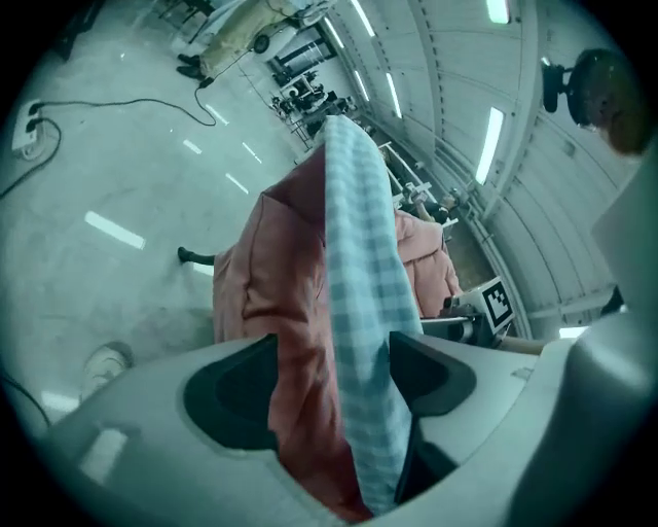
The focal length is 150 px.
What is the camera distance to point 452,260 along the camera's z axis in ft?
8.407

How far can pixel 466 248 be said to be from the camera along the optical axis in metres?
2.494

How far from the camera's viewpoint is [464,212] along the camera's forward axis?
2.550m

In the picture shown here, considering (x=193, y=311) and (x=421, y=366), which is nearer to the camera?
(x=421, y=366)

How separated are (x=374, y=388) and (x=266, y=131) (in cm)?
194.7

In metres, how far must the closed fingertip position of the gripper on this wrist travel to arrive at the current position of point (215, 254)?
0.579

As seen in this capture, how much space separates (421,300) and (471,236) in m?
3.236

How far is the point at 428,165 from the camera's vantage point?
3178mm

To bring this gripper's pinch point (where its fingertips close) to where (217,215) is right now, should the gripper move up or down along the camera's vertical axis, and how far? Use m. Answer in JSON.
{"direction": "up", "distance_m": 0.230}

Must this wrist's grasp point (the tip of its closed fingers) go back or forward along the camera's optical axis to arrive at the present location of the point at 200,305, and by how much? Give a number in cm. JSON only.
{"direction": "forward", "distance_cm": 30.8}

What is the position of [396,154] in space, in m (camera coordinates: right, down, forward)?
(1.579, -2.515, 3.197)

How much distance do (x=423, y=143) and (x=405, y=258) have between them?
14.005 feet

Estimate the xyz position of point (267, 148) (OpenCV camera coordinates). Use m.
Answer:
(-0.568, -0.983, 1.163)

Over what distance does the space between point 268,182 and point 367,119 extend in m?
5.400

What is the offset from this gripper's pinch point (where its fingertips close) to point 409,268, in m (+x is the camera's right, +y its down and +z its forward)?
(0.299, -0.015, 0.458)

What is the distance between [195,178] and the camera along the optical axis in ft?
1.553

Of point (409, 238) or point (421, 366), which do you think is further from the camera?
point (409, 238)

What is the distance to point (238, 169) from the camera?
734 millimetres

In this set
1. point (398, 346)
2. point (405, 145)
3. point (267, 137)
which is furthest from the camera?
point (405, 145)

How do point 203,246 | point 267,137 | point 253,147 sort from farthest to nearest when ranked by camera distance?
1. point 267,137
2. point 253,147
3. point 203,246

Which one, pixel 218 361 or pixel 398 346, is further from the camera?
pixel 398 346

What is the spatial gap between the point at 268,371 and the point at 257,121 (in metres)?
1.888

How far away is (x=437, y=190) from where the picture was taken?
3004 millimetres

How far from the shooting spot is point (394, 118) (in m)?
3.392

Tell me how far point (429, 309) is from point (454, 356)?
23.38 inches

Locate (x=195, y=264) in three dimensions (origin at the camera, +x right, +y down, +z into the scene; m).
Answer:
(-0.481, 0.020, 0.448)

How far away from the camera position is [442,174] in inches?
110.09
